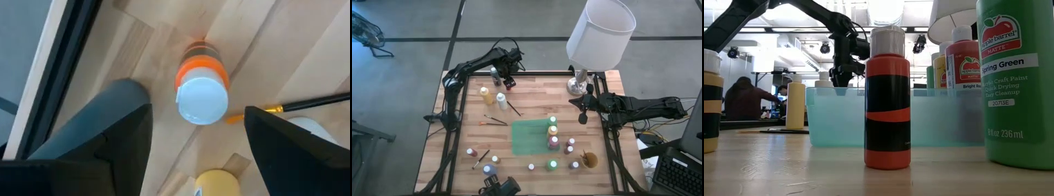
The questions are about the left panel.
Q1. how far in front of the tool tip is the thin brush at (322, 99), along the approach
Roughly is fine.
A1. Approximately 0.09 metres.

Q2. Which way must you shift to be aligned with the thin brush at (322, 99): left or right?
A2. Right.

